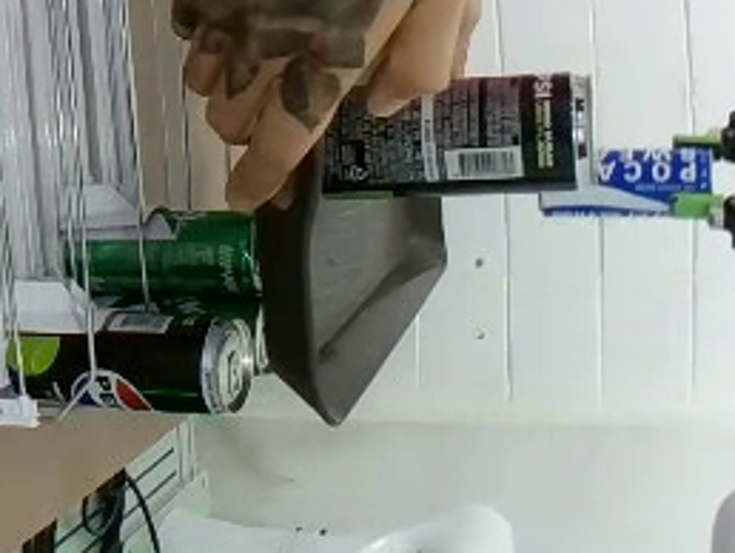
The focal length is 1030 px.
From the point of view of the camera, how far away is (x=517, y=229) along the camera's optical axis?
2.101 m

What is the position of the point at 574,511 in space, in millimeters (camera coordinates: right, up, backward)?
(450, -495, -2143)

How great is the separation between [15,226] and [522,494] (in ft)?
5.733

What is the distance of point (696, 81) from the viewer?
1.938 metres

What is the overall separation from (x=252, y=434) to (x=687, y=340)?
0.990 metres

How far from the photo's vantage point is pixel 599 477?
212.1 cm

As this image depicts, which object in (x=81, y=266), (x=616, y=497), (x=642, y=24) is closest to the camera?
(x=81, y=266)

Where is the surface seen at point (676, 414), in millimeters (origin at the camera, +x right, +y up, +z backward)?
(644, -280, -2064)

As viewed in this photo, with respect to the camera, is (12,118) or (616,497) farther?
(616,497)

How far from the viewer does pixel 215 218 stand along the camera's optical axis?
61.7 centimetres

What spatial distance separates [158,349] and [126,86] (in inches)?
10.48

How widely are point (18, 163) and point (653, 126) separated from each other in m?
1.604

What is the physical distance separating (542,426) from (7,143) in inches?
67.58

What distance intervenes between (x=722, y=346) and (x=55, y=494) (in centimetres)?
165.7

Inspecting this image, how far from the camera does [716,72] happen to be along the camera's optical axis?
75.84 inches

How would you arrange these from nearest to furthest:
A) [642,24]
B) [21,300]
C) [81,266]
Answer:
[21,300], [81,266], [642,24]

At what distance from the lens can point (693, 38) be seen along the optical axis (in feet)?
6.316

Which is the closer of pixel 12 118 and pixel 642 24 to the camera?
pixel 12 118

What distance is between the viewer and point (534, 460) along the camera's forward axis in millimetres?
2156

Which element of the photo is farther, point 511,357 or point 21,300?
point 511,357

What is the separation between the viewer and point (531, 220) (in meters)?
2.092

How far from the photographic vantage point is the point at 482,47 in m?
2.050

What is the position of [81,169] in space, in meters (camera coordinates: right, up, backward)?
(-0.189, 0.072, -0.666)
